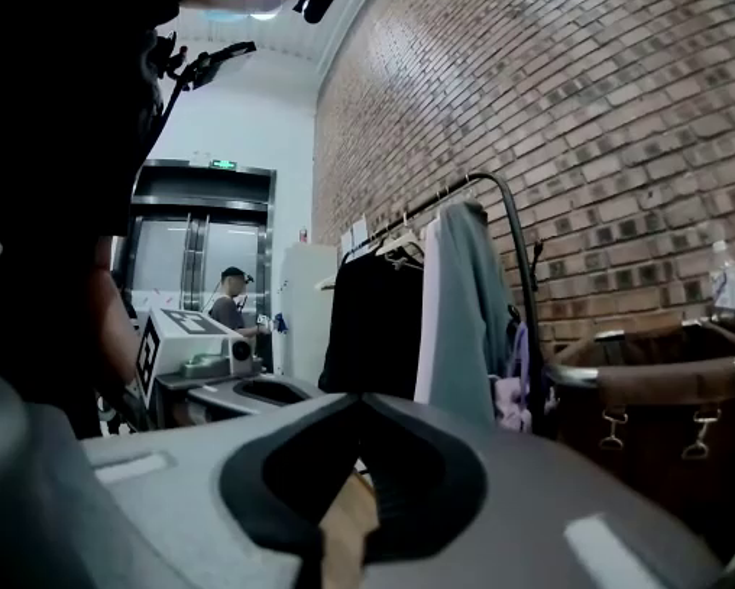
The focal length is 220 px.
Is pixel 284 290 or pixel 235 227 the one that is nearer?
pixel 284 290

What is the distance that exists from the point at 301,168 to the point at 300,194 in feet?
1.48

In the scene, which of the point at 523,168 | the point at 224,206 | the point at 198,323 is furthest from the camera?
the point at 224,206

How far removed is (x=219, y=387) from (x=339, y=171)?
2.29 metres

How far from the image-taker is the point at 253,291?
2554 millimetres

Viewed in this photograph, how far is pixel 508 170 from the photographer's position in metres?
0.64

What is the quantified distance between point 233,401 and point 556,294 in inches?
30.29

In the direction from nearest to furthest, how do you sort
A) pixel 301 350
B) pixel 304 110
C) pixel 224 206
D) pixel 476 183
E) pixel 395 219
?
pixel 476 183 → pixel 395 219 → pixel 301 350 → pixel 224 206 → pixel 304 110

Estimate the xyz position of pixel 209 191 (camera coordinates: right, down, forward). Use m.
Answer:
(-2.047, -1.323, 2.298)

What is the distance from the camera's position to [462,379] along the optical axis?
1.055 feet

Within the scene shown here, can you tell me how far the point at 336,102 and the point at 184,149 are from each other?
2.11 m

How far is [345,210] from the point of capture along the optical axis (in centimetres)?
188.2

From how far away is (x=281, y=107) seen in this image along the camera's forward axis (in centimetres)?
276.9

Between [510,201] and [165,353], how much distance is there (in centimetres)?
66.0

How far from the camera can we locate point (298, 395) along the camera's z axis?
153mm

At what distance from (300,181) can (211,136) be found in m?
1.46

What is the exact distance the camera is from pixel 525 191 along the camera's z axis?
1.962 feet

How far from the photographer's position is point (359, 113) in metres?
1.64

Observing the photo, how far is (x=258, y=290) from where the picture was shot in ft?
8.45

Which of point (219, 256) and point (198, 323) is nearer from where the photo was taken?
point (198, 323)

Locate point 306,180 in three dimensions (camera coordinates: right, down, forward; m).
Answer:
(-0.883, -1.649, 2.872)

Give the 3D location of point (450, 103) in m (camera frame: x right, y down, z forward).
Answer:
(0.405, -0.912, 0.812)

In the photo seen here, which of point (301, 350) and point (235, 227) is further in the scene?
point (235, 227)
